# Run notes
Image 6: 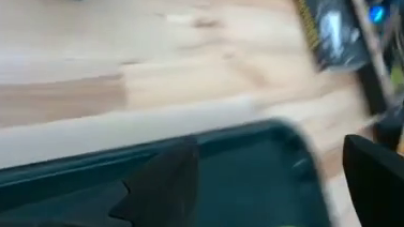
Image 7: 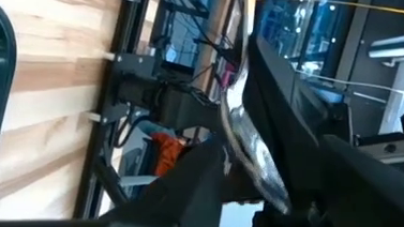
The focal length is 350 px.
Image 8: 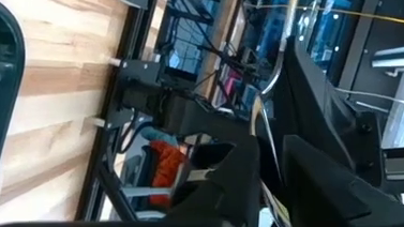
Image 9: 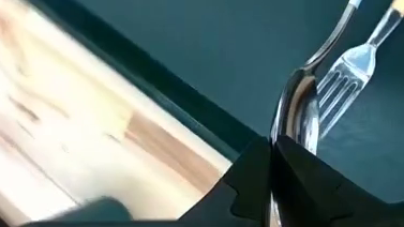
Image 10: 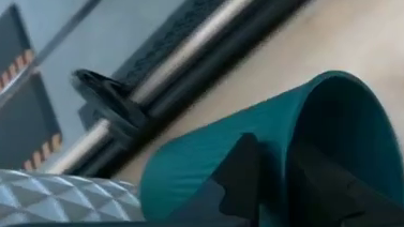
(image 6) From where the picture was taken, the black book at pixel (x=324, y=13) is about 21 in away.
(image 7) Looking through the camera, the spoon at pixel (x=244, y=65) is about 6 in away.
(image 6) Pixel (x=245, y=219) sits 13 in from the camera.
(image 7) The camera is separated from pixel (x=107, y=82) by 24 in.
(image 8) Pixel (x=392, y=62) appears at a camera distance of 136 in.
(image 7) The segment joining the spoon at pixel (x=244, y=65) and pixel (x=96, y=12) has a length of 17 in.
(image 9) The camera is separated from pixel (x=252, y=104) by 10 in.
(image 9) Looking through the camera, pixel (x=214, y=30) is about 10 in away.
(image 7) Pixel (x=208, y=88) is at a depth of 78 in.
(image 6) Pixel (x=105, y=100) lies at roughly 11 in from the camera.
